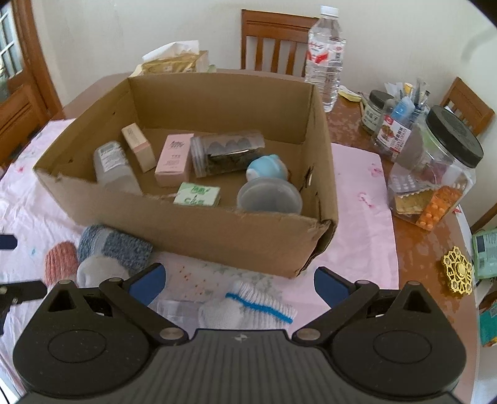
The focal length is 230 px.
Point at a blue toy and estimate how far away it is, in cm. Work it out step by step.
Location: (267, 168)
Endpoints: (248, 167), (286, 167)
Size in the image = 286 − 248 = 38 px
Physical size ≈ 4.4 cm
Depth = focal length × physical size ÷ size in the image = 230 × 4.4 ÷ 38 = 26.6 cm
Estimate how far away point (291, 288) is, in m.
0.215
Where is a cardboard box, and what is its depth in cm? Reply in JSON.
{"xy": [217, 233], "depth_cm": 16.4}
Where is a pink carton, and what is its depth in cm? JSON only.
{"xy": [174, 158], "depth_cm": 27.7}
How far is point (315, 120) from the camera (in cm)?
24.2
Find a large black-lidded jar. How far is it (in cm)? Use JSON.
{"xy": [435, 168], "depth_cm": 19.4}
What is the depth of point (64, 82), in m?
1.317
